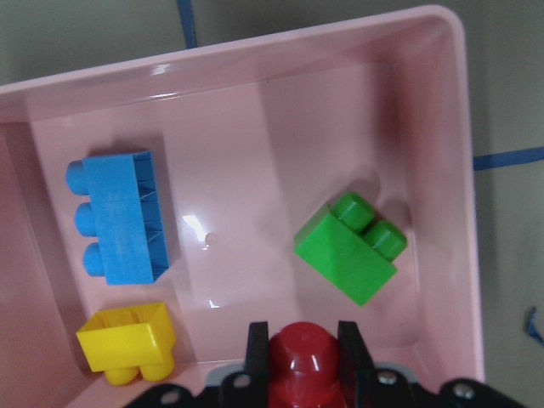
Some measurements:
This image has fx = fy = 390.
distance camera to the green block:
0.265 m
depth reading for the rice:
no rice in this image
